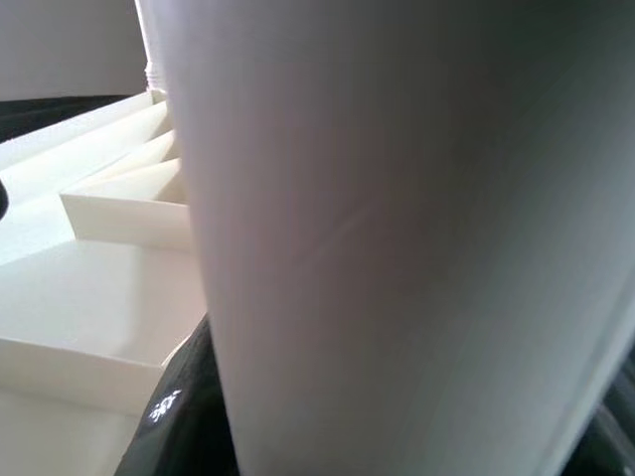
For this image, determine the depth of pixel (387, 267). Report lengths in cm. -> 5.4 centimeters
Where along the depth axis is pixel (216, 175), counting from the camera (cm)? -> 6.1 centimeters
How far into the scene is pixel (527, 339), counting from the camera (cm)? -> 5.7 centimeters
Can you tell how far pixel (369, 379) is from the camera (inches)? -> 2.4 inches
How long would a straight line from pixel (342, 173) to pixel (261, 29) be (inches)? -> 0.8 inches
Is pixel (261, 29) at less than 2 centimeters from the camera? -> No
